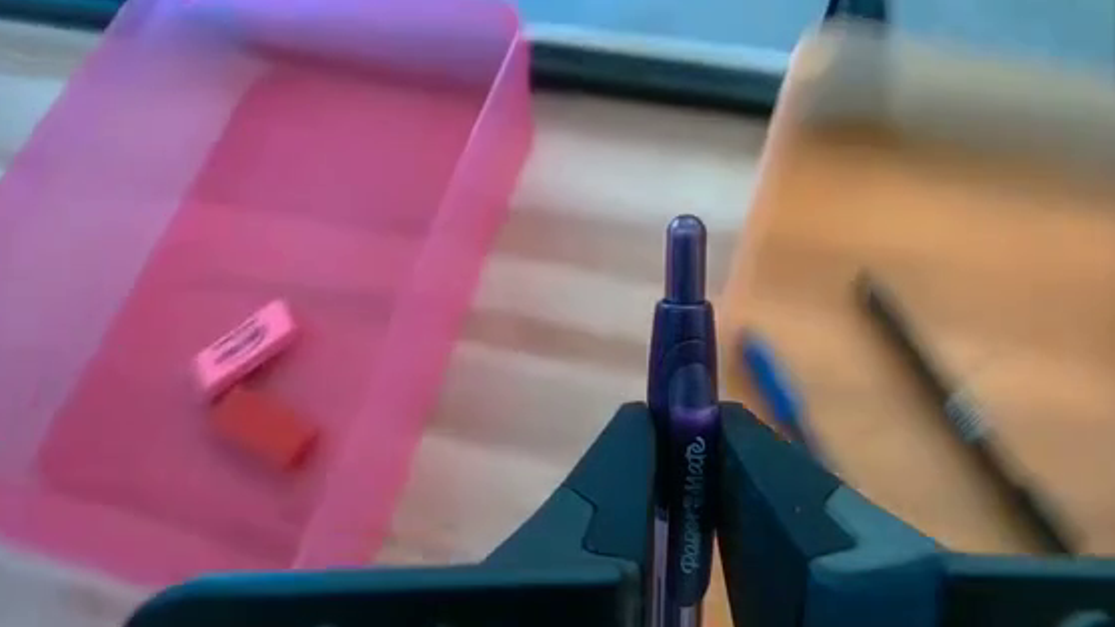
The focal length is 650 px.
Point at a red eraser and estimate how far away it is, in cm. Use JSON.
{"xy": [257, 421], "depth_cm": 27.9}
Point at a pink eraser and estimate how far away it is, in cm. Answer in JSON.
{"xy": [257, 341], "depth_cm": 29.4}
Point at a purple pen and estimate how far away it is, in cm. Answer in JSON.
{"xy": [683, 339], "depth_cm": 10.1}
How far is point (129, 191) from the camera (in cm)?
31.1
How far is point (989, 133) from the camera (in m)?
0.313
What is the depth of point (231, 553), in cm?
27.0
